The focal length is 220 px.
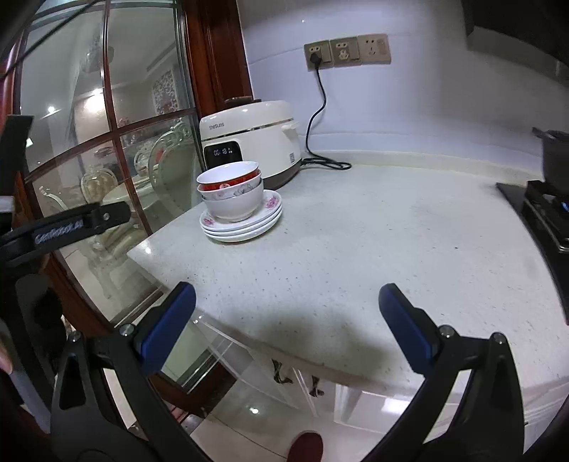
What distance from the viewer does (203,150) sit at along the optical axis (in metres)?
0.46

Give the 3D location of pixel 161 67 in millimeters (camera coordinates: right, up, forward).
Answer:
(-377, 473, 449)

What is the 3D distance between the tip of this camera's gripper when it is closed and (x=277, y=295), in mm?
84

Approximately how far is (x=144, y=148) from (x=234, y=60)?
387mm

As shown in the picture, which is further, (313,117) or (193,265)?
(313,117)

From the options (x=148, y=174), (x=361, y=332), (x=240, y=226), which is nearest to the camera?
(x=361, y=332)

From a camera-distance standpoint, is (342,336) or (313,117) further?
(313,117)

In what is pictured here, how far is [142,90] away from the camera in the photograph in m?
0.43

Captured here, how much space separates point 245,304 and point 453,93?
67.3cm

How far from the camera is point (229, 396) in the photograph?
639mm

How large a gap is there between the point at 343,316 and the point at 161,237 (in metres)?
0.35

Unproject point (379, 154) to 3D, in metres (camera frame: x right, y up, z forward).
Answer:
(0.263, 0.202, 0.563)

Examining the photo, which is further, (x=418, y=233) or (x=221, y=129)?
(x=221, y=129)

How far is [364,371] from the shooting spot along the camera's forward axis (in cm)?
12.0

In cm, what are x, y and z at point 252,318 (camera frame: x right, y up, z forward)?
(-3.2, -8.5, 18.4)

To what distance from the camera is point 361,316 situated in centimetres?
16.4

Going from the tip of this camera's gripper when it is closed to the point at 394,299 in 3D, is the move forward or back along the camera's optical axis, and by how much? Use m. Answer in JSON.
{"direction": "back", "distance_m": 0.040}

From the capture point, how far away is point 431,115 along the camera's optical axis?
445mm

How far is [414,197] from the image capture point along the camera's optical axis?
1.113ft

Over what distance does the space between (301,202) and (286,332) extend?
264 mm

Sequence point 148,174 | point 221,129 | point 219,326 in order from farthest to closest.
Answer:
1. point 148,174
2. point 221,129
3. point 219,326

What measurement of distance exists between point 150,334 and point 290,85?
0.72 metres

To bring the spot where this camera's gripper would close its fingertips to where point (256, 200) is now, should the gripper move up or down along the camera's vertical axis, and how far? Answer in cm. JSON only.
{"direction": "up", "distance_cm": 7.2}

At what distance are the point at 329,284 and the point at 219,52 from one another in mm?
723

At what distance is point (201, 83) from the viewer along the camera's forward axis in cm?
53.6

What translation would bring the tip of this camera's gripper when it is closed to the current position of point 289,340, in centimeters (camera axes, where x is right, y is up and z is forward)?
(0.1, -5.6, 2.8)

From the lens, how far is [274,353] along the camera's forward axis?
156mm
